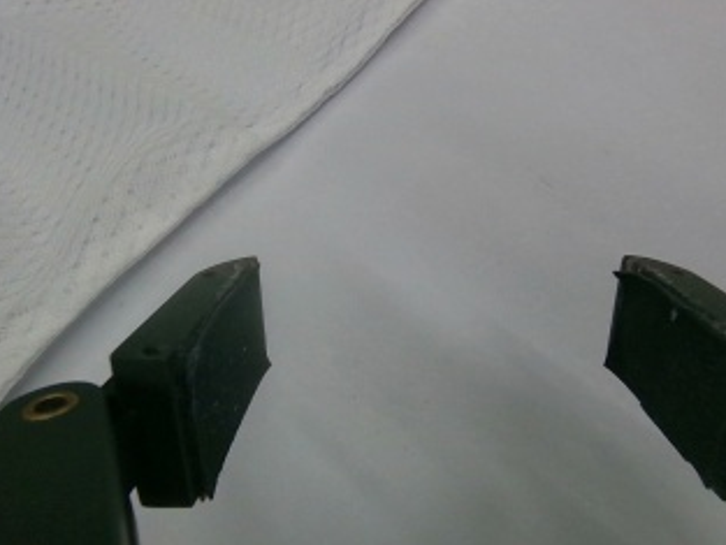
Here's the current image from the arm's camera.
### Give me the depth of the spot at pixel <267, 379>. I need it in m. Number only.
0.135

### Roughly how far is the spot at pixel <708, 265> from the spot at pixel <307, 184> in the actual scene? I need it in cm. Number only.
12.2

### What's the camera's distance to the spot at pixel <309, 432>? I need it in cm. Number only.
12.6

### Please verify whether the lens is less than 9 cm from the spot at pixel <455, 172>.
No

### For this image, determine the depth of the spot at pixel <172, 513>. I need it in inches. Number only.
4.8

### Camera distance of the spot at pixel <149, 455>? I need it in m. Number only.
0.071

